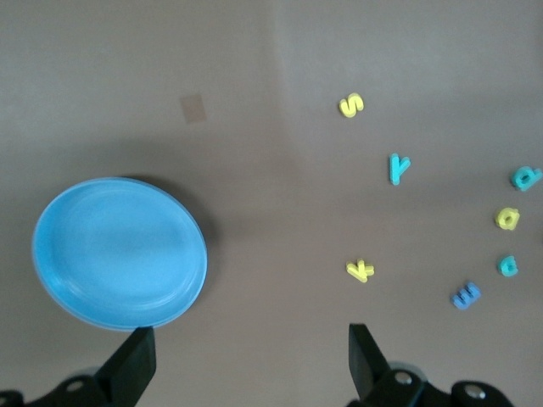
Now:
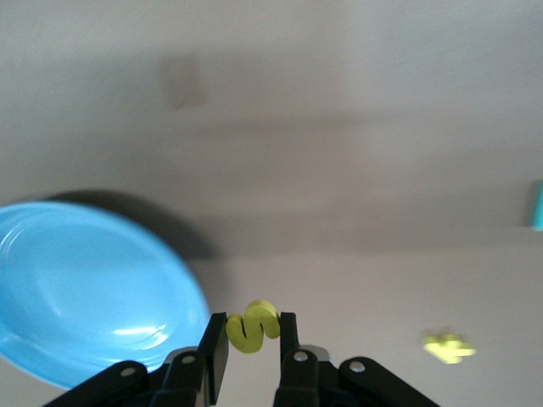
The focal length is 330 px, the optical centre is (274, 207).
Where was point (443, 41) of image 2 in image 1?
[326, 86]
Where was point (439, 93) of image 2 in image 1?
[328, 111]
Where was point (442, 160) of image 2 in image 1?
[336, 147]
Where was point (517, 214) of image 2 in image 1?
[381, 176]
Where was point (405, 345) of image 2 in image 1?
[334, 272]
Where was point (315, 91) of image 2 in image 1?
[264, 111]
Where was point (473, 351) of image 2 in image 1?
[376, 272]
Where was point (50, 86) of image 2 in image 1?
[114, 113]
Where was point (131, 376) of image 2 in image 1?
on the gripper
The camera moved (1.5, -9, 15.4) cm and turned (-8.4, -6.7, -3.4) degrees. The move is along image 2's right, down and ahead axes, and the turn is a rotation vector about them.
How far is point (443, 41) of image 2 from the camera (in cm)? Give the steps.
In image 1: (326, 86)
Lens distortion: small
Without the rotation = (326, 86) rotated by (8.4, 6.7, 3.4) degrees = (381, 28)
Parallax in x = 381 - 443 = -62 px
Pixels from centre = 381 - 274 = 107 px
Depth = (focal length × move right - pixels from centre × move ahead) / parallax = (330 × 1.5 - 107 × 15.4) / (-62) = (495 - 1647.8) / (-62) = -1152.8 / (-62) = 18.6 cm
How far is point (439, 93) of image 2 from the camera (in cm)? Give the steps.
In image 1: (328, 111)
Lens distortion: small
Without the rotation = (328, 111) rotated by (8.4, 6.7, 3.4) degrees = (381, 57)
Parallax in x = 381 - 439 = -58 px
Pixels from centre = 381 - 274 = 107 px
Depth = (focal length × move right - pixels from centre × move ahead) / parallax = (330 × 1.5 - 107 × 15.4) / (-58) = (495 - 1647.8) / (-58) = -1152.8 / (-58) = 19.9 cm
